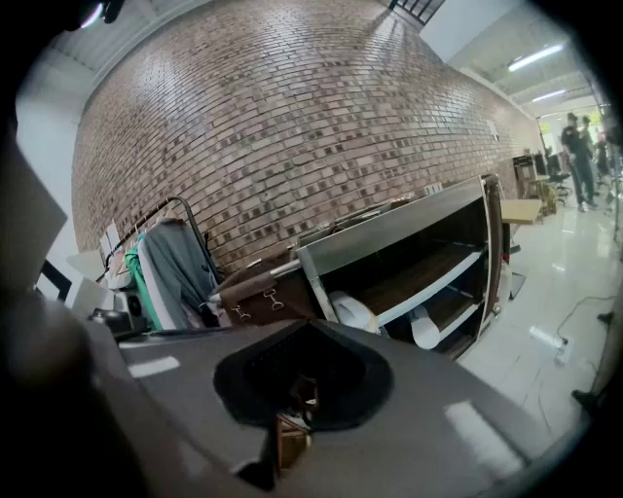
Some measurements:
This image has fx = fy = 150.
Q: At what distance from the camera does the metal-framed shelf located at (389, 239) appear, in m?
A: 0.342 meters
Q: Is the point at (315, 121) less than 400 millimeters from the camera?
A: nope
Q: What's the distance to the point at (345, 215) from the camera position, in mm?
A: 850 millimeters
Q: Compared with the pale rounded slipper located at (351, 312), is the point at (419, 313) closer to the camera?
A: nope
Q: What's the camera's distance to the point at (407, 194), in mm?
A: 865 millimeters
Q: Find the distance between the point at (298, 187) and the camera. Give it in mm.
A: 803 millimeters
